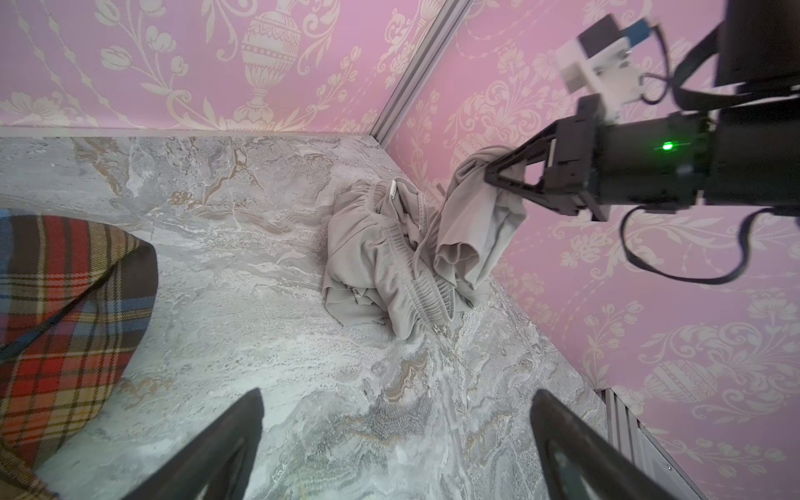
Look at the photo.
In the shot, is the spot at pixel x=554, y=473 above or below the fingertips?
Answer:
Below
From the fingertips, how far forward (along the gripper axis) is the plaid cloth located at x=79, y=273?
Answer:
8.4 cm
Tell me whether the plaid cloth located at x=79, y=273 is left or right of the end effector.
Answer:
Left
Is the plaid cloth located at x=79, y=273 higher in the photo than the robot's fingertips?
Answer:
Yes
